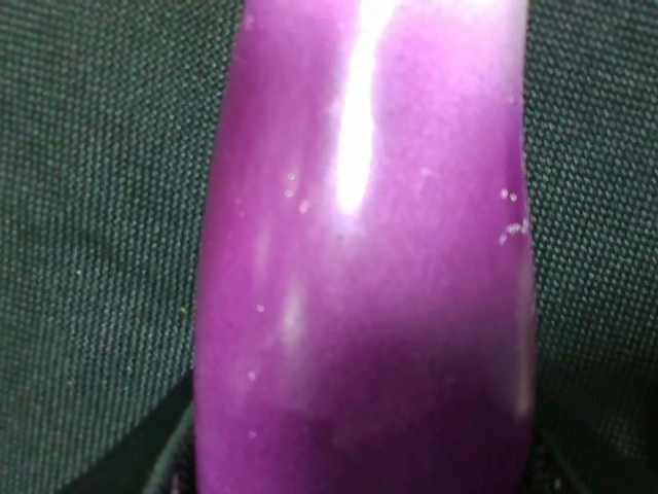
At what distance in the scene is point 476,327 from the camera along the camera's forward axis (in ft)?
0.23

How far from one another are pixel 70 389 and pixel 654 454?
13.9cm

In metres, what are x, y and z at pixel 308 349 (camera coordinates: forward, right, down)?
(0.068, -0.002, 0.011)

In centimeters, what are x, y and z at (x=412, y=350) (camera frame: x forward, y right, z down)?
(6.8, 0.9, 1.1)

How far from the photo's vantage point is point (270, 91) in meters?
0.07

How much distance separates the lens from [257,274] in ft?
0.23

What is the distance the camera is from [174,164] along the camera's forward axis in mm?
137

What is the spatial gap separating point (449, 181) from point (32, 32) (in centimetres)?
10.6

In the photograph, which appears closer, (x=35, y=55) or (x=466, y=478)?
(x=466, y=478)

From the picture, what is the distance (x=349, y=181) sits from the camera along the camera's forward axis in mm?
67

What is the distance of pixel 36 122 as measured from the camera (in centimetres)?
13.6

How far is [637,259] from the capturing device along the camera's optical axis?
0.14 metres

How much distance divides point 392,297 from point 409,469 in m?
0.02

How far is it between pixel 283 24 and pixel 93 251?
9.0cm

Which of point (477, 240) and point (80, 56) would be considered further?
point (80, 56)

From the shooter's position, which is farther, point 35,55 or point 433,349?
point 35,55

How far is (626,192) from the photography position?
0.441 ft

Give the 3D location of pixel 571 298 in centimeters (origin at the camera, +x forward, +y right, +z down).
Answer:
(13.9, 5.5, 1.1)

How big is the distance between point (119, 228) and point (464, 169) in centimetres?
9.4

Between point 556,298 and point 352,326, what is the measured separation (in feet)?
0.28

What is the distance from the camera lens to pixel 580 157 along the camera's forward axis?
5.24 inches
